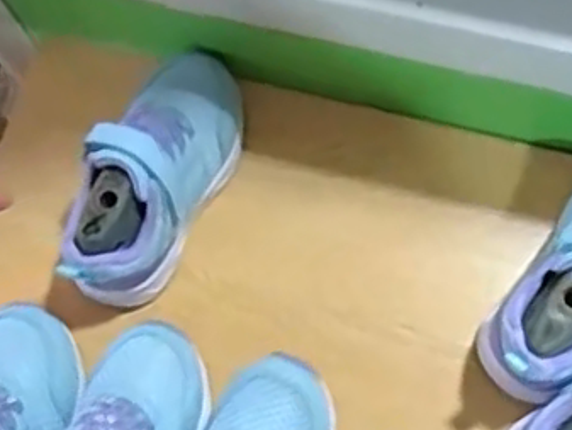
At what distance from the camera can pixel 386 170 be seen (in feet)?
1.931

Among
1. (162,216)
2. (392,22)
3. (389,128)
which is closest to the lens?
(392,22)

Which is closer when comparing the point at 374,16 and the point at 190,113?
the point at 374,16

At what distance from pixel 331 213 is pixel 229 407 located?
0.135m

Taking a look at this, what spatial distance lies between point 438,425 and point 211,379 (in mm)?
131

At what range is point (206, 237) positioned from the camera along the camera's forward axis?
57.6 cm

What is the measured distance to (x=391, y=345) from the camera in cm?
55.3

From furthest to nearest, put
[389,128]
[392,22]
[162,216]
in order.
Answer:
[389,128] > [162,216] > [392,22]

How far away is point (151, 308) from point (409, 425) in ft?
0.535

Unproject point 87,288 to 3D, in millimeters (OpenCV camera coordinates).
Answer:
(-108, 40, 538)

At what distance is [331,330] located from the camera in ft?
1.835

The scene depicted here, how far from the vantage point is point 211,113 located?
0.566m

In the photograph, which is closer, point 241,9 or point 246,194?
point 241,9

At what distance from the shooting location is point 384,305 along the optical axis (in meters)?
0.561

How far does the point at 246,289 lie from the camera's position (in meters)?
0.569

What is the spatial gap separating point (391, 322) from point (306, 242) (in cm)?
7.0

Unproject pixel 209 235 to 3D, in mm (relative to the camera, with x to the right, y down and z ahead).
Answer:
(-45, 12, 576)

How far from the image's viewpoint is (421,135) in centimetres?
59.1

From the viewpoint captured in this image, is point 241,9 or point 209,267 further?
point 209,267

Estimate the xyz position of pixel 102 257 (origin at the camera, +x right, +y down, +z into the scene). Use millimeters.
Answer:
(-98, 23, 525)

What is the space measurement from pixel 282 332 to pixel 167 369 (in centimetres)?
7.1

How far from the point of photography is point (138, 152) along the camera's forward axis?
0.521m

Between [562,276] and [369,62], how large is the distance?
183 mm
